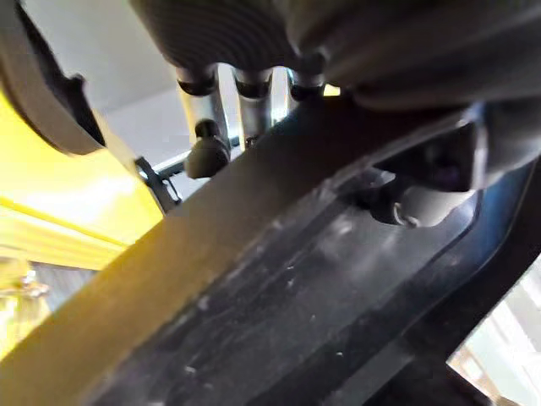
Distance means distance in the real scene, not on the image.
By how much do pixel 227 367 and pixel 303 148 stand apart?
0.472ft

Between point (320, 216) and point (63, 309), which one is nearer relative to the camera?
point (63, 309)

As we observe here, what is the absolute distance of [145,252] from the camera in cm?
6.0

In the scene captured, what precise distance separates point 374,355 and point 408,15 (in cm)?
25.8

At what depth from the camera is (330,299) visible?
0.175m

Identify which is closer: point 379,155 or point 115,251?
point 379,155

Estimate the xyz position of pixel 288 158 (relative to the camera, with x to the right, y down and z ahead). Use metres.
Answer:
(0.003, -0.015, 0.063)

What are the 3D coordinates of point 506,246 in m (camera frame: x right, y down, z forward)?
(0.205, 0.024, 0.233)

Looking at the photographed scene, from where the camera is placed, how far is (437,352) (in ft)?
0.751

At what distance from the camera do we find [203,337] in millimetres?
132

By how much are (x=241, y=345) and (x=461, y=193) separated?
0.448ft

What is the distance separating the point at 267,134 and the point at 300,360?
0.172 metres

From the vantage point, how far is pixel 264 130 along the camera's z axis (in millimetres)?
138

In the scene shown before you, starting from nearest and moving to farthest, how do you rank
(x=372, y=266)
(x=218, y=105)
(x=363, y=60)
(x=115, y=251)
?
(x=363, y=60), (x=218, y=105), (x=372, y=266), (x=115, y=251)

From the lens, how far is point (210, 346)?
0.139 metres

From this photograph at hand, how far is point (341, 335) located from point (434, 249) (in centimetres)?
8.9

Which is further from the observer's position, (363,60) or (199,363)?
(199,363)

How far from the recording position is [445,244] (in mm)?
181

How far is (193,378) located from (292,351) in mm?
68

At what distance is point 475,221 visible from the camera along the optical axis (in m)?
0.181

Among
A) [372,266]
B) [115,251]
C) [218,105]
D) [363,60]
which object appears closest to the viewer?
[363,60]

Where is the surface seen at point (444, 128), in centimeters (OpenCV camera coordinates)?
(3.3, -1.8, 5.2)

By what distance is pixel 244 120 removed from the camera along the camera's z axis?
14.0 centimetres
